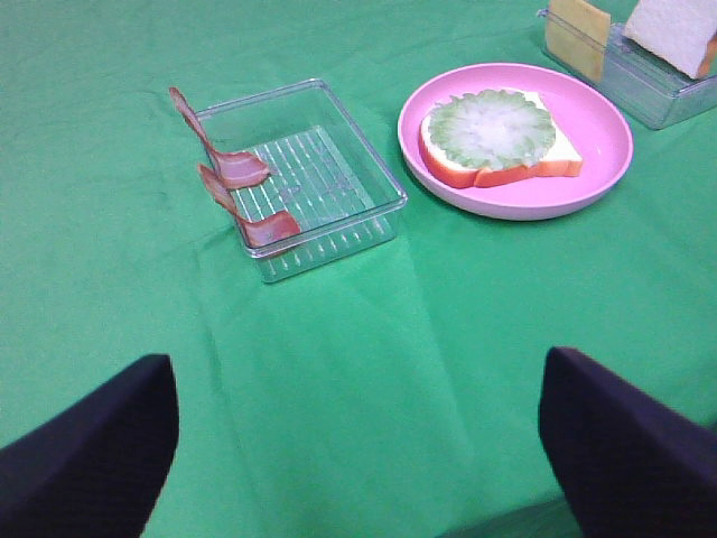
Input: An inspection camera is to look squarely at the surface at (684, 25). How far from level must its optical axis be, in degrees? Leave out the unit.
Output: 9
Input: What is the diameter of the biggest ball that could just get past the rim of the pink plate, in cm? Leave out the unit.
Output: 20
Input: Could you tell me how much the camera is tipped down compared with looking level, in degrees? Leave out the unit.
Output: 52
